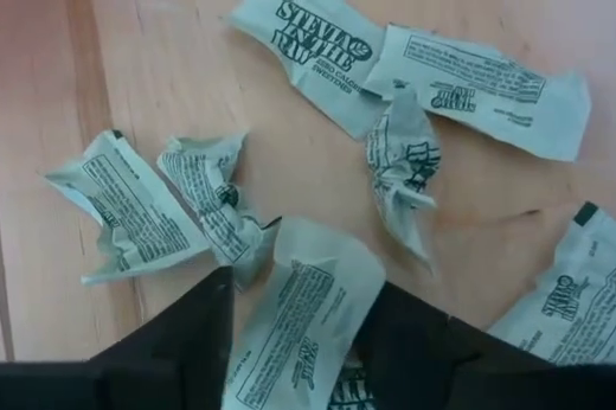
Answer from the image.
**Question:** What's the real length of the packet located at <526, 107>, longest dimension? Tell me briefly.
**Answer:** The longest measurement of the packet located at <526, 107> is around 0.060 meters.

**Question:** How far does the camera sit from the packet located at <526, 107>? Tell me briefly.
**Answer:** Looking through the camera, the packet located at <526, 107> is about 0.111 meters away.

